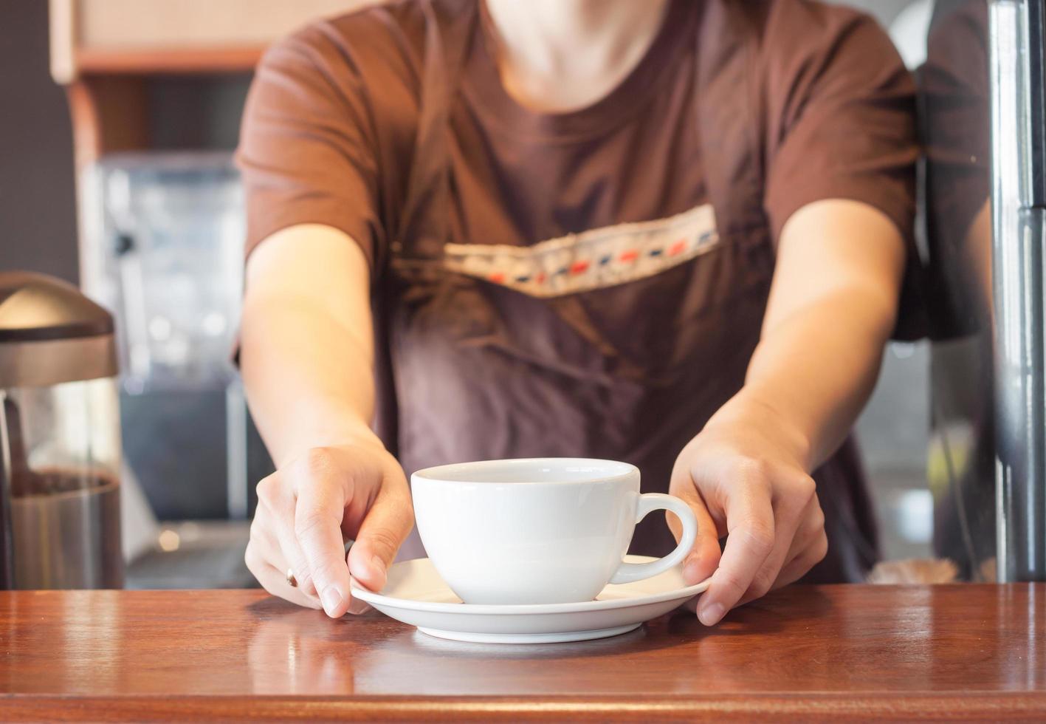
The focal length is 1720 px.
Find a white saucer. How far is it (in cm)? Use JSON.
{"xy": [528, 618], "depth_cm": 70.7}
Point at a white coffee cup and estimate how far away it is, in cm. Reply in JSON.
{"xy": [537, 527], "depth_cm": 71.7}
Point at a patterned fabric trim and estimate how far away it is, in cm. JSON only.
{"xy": [590, 254], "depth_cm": 120.7}
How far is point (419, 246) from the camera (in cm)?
118.9
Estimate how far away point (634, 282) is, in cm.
120.0
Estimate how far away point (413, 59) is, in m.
1.20
